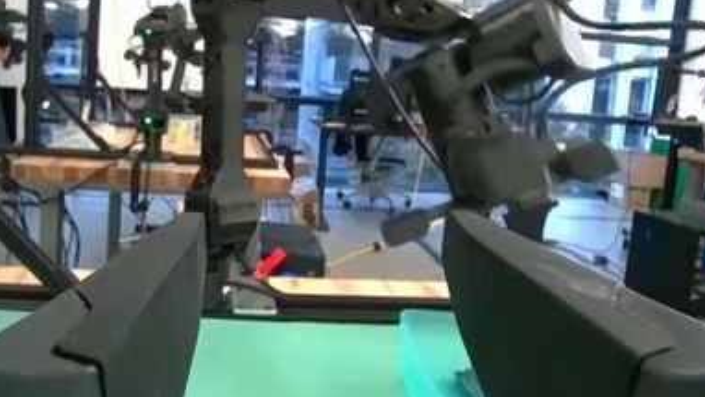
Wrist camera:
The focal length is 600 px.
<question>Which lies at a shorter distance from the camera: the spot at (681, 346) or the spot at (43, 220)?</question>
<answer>The spot at (681, 346).</answer>
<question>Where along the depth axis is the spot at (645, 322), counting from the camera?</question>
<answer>69 millimeters.</answer>
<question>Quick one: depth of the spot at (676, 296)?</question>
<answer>3332 millimeters.</answer>
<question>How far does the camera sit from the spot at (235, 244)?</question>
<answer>686 millimeters.</answer>
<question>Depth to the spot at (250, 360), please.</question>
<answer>616 millimeters.</answer>
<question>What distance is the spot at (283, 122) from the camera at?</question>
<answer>4233 millimeters.</answer>
